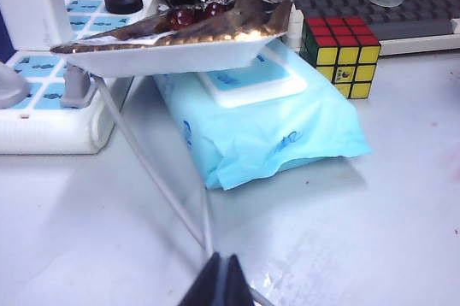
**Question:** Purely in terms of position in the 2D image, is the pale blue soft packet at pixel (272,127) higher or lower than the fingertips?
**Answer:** In the 2D image, the pale blue soft packet at pixel (272,127) appears higher than the fingertips.

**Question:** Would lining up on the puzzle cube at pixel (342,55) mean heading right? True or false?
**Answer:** True

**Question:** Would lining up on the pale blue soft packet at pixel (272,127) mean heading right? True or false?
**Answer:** True

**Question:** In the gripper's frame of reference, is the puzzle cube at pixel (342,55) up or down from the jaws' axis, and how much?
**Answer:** The up/down move of the end effector in its own frame that lines it up with the puzzle cube at pixel (342,55) is 4.5 cm down.

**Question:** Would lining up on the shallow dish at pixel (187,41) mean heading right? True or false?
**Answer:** False

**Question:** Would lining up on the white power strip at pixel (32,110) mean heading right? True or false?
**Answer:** False

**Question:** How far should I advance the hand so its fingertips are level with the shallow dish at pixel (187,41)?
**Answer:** 13.4 cm ahead.

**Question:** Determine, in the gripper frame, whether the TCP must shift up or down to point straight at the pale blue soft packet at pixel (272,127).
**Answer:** Move the gripper down.

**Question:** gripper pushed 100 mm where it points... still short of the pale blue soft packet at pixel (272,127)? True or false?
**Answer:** True

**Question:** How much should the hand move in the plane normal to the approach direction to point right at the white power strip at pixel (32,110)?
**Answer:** Shift 15.7 cm to the left and 6.2 cm down.

